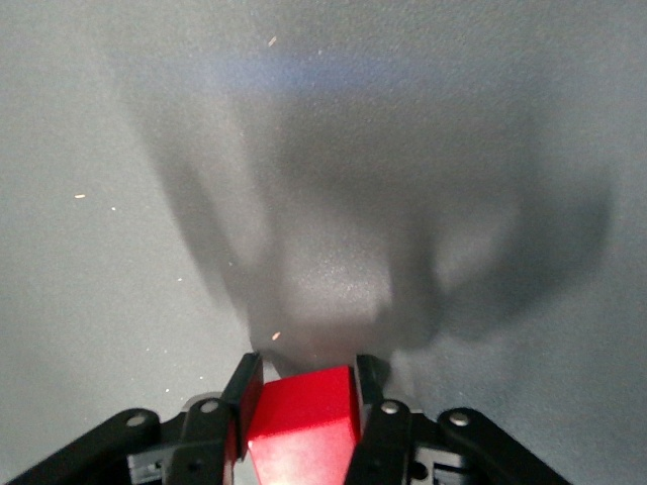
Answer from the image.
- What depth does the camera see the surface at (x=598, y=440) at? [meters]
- That's 0.150 m.
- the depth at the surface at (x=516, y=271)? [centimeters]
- Depth: 12.4 cm.
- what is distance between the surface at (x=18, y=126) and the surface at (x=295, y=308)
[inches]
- Roughly 4.3 in.
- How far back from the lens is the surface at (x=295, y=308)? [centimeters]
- Looks like 14.4 cm.
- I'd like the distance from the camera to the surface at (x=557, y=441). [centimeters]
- The depth is 15.4 cm.
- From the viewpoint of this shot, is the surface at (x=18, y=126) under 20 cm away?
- Yes
